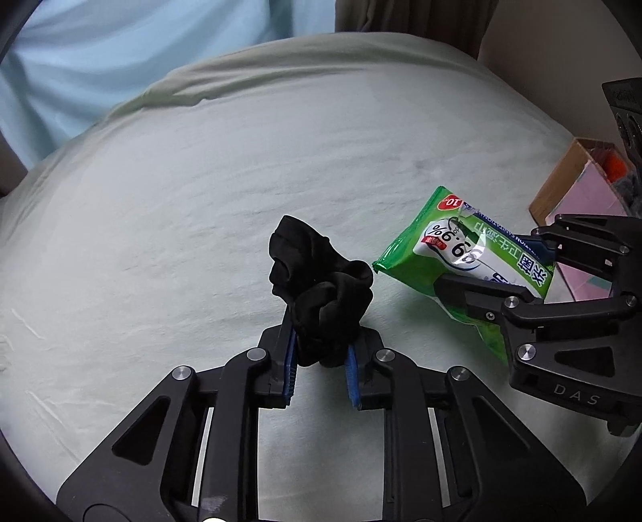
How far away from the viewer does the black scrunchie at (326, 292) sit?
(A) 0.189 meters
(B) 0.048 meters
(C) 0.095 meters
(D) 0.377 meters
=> C
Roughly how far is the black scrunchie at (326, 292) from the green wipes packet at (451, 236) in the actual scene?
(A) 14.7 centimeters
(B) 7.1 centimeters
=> B
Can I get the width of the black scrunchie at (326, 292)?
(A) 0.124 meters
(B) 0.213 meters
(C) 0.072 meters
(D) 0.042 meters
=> D
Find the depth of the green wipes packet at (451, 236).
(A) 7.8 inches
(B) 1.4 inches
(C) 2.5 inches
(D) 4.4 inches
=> D
